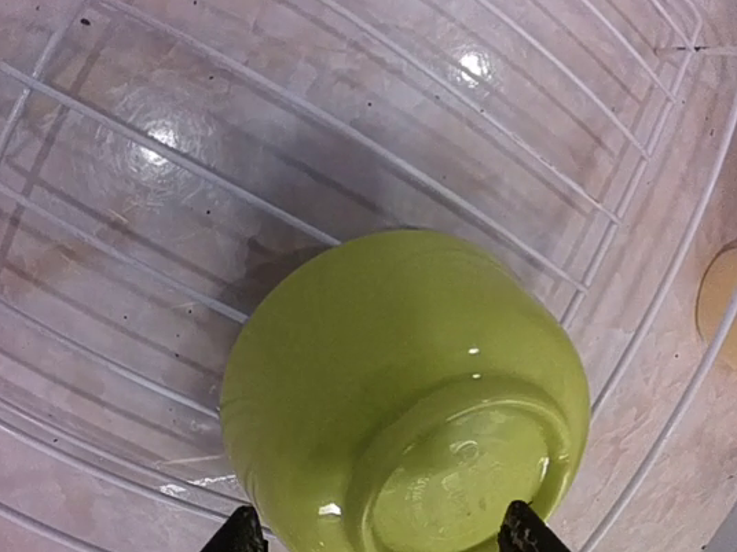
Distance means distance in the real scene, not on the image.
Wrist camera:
Find the distance between point column 437, row 17 and point column 285, row 452.
~14.8 centimeters.
In terms of depth, which comes first from the camera: point column 391, row 198 or point column 285, row 452?
Point column 285, row 452.
Can you tell me whether point column 121, row 485 or point column 638, row 234 is closer to the camera?
Point column 121, row 485.
Depth estimate for point column 437, row 17, please.
~15.5 centimeters.
Depth check: which is nearer the camera, point column 261, row 212 or point column 620, row 532?
Point column 261, row 212.
How far are point column 121, row 485 and point column 391, row 198 from each other?
~14.9 centimeters.
